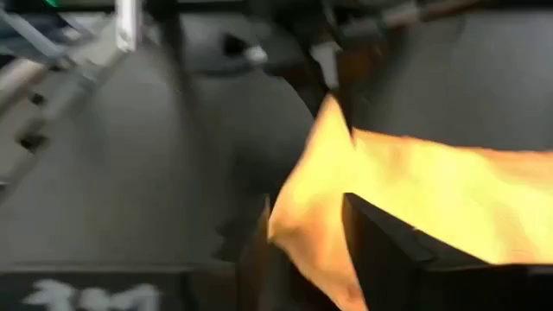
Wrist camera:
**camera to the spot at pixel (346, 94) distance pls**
around 7.1 in

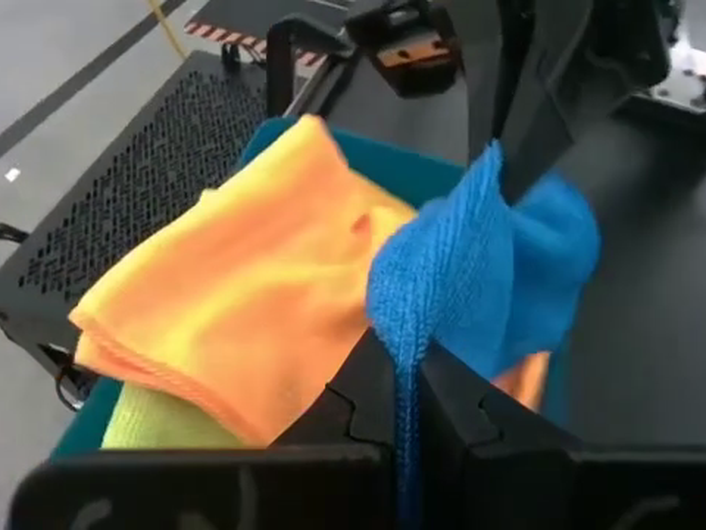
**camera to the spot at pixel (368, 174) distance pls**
around 12.0 in

